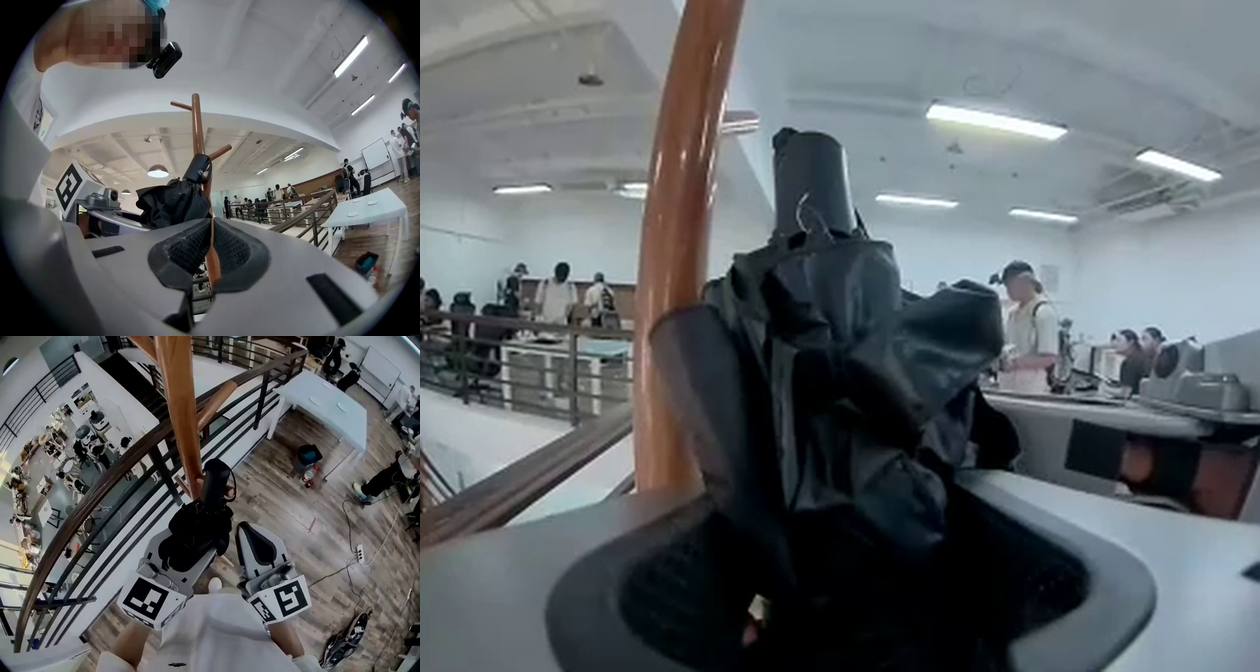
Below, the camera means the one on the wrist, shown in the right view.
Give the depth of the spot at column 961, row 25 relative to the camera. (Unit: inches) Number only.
92.0
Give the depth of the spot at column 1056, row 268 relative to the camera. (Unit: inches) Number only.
212.7
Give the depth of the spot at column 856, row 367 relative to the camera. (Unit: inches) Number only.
3.7
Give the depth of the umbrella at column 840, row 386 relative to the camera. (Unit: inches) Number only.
3.8
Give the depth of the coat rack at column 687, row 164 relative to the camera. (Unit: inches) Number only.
6.1
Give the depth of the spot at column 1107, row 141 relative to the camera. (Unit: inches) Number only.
142.4
